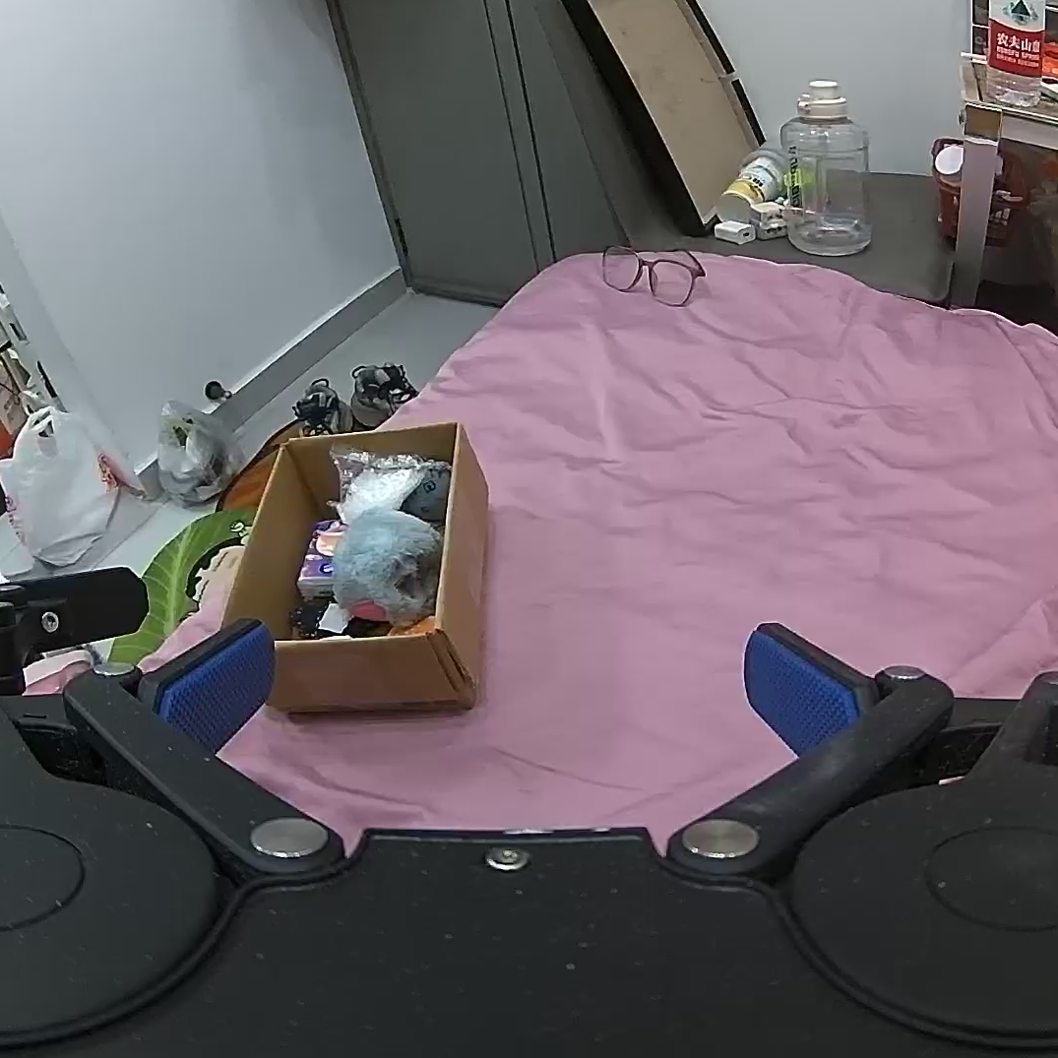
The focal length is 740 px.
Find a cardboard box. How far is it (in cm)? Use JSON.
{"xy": [389, 672], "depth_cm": 45.3}
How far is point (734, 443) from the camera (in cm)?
62.7
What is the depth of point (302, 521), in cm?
61.4
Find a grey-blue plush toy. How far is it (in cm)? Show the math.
Pixel: (389, 553)
Endpoints: (382, 611), (391, 511)
Size in the image = √((391 − 382)² + (611 − 511)²) = 100 px
Actual size ≈ 7.1 cm
Distance = focal length × actual size / size in the image = 740 × 7.1 / 100 = 52.5 cm
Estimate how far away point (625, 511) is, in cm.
59.5
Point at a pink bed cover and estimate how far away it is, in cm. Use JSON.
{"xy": [979, 499], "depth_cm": 50.1}
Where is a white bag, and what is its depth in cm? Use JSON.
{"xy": [61, 486], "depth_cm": 138.5}
